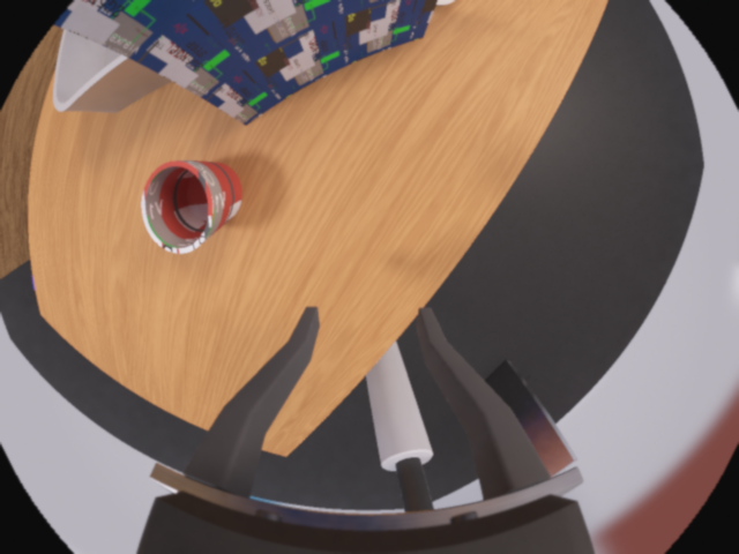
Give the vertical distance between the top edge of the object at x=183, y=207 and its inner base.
1.9 in
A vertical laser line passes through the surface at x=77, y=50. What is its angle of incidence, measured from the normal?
90°
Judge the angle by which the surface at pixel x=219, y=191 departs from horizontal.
88°
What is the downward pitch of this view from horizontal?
63°
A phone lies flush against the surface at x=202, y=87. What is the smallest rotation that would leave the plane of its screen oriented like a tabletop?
78°
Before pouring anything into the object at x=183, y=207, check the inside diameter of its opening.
1.9 in
